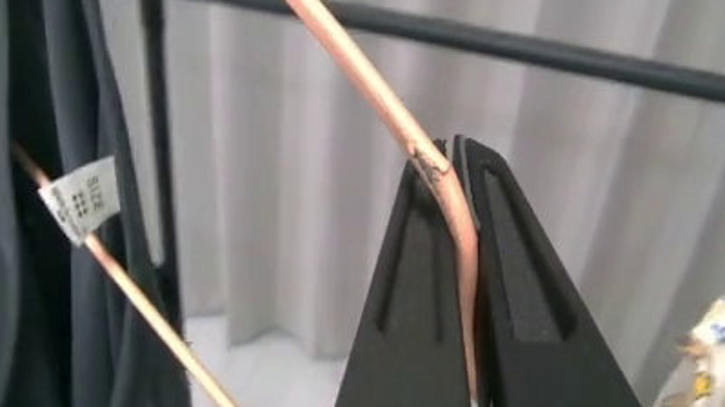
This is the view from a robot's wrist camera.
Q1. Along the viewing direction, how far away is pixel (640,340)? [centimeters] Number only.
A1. 120.4

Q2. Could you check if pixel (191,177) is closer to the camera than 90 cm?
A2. nope

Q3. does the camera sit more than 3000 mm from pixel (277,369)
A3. nope

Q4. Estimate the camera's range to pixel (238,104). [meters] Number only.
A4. 1.335

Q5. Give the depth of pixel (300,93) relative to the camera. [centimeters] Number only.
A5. 127.1

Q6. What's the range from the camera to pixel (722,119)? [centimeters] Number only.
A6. 94.5

